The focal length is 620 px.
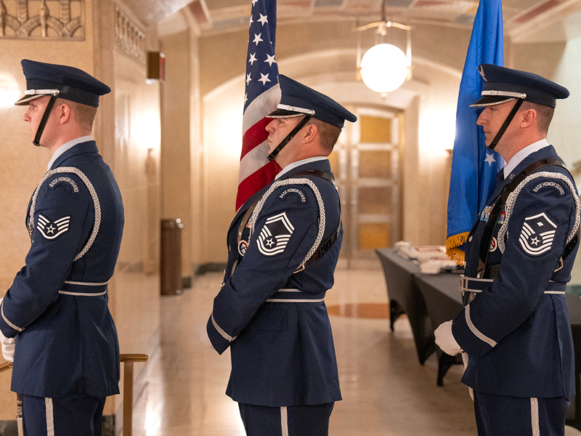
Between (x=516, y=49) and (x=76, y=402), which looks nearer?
(x=76, y=402)

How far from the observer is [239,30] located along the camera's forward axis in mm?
9951

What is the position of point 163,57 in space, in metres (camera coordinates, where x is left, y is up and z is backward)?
(1.04, 1.31, -5.07)

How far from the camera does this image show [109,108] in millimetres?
3591

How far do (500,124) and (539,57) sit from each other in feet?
22.7

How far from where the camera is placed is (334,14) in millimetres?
9533

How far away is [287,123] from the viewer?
2.00 metres

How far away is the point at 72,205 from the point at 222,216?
27.4 ft

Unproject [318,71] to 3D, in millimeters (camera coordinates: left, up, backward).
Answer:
(-467, 2445, -10376)

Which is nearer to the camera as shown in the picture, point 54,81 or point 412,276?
point 54,81

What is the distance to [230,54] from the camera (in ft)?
32.7

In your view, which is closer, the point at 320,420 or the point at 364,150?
the point at 320,420

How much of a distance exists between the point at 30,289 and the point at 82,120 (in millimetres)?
627

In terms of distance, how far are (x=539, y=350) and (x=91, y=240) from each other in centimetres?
148

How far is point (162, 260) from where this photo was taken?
8262 millimetres

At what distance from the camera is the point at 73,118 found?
2.17m

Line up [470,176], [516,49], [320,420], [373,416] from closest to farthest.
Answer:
[320,420] < [470,176] < [373,416] < [516,49]

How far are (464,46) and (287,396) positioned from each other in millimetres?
9229

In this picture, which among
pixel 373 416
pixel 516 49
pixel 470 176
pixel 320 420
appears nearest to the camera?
pixel 320 420

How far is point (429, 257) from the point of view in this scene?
5.09 m

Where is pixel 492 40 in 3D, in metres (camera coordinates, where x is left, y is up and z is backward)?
(-0.80, 0.70, -2.46)

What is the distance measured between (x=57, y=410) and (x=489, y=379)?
1.40 m

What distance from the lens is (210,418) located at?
3997 millimetres
